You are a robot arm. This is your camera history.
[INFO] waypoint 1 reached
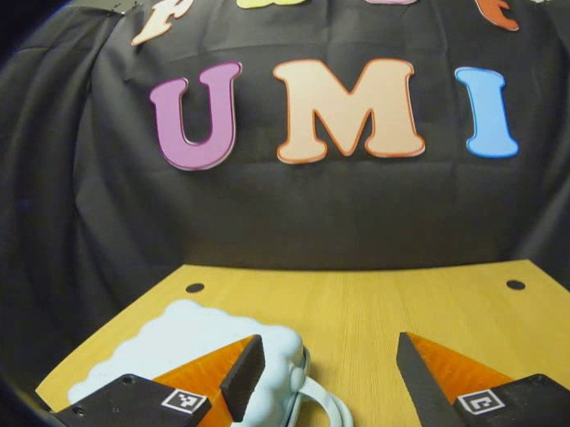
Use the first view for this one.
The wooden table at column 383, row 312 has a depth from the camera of 431 mm.
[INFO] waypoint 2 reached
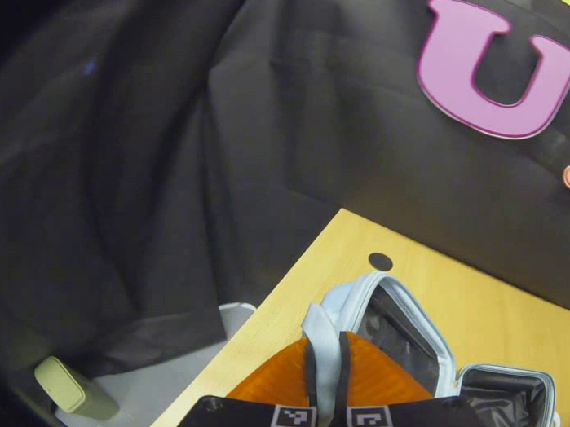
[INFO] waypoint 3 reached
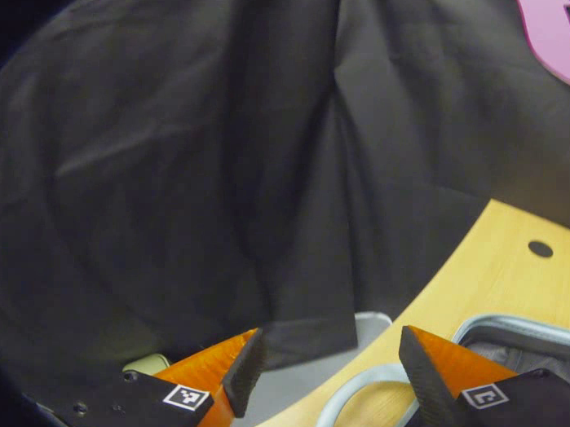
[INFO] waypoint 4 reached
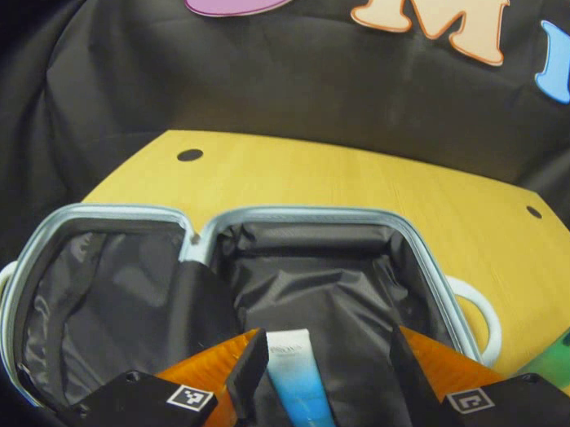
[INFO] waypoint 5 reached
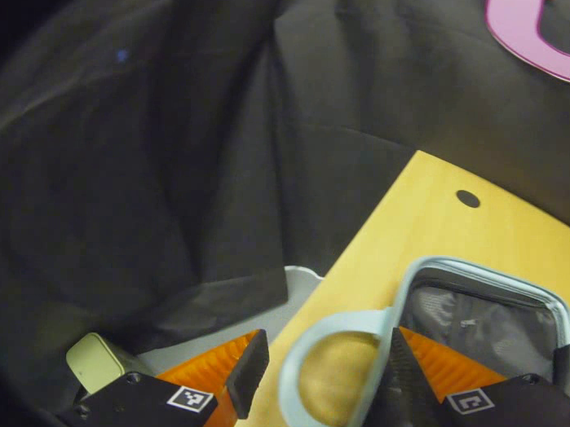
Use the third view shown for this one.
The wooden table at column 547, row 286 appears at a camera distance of 190 mm.
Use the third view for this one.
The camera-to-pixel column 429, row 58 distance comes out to 370 mm.
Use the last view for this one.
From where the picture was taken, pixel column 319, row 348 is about 200 mm away.
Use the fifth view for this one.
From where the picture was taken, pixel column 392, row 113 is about 506 mm away.
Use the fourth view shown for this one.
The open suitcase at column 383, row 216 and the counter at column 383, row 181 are 235 mm apart.
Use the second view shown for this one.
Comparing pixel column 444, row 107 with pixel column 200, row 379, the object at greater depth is pixel column 444, row 107.
